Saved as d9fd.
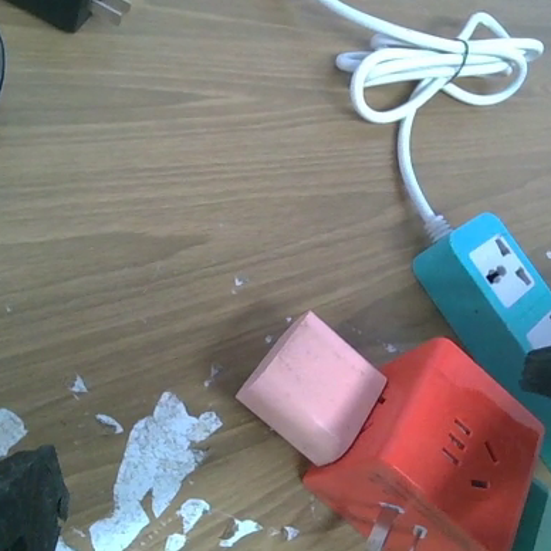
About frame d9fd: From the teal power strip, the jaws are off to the left as seen in the photo.
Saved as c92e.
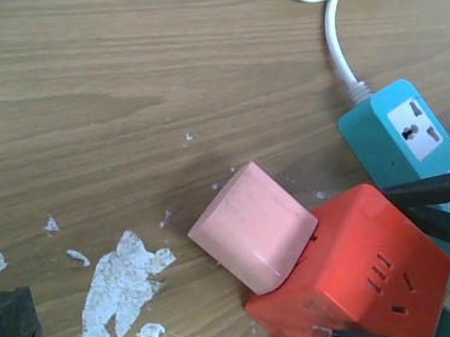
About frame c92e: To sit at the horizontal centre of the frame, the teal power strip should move left.
